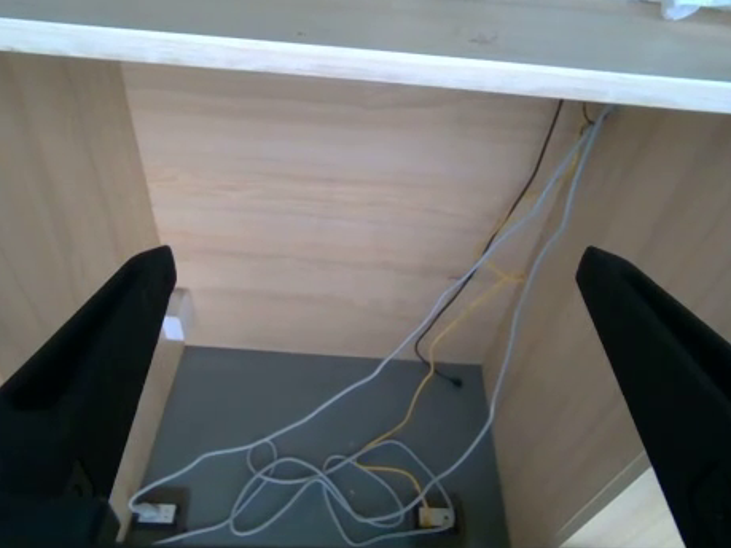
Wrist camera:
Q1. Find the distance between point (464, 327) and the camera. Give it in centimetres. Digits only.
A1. 124.8

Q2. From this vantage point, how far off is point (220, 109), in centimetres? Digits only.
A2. 86.0

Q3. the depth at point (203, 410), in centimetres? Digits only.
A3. 119.3

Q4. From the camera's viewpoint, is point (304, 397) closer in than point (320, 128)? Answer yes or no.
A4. No

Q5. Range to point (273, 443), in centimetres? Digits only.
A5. 116.0

